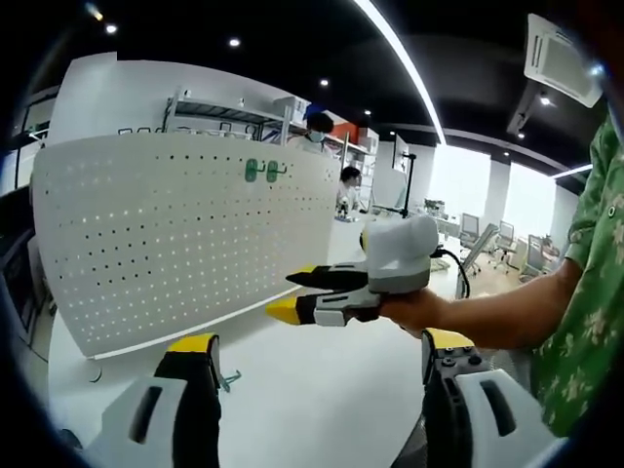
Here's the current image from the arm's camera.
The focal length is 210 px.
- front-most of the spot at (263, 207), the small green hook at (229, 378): The small green hook at (229, 378)
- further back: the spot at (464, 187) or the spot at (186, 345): The spot at (464, 187)
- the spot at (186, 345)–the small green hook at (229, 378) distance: 264 mm
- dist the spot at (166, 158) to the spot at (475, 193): 6051 mm
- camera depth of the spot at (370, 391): 271 mm
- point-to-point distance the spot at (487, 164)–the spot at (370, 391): 6198 mm
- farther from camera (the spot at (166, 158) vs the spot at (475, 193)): The spot at (475, 193)
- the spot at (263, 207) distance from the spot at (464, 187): 5782 mm
